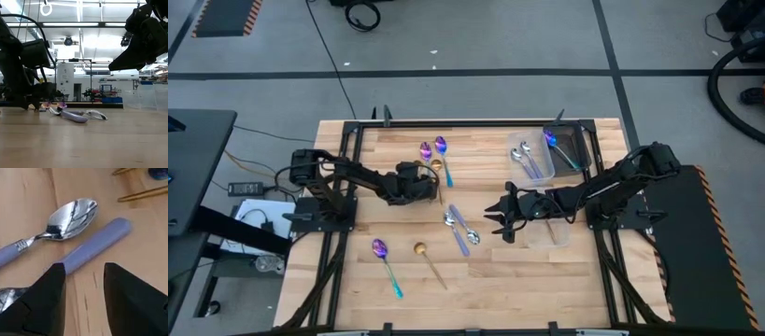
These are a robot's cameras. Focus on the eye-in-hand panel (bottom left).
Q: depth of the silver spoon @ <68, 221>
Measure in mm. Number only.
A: 250
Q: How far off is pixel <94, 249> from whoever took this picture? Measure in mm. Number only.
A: 246
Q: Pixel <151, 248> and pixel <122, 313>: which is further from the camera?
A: pixel <151, 248>
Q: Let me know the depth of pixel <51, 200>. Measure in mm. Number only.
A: 287
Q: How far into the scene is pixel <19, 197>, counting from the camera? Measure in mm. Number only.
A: 288
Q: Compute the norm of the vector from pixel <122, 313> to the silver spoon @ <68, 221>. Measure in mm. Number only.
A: 167
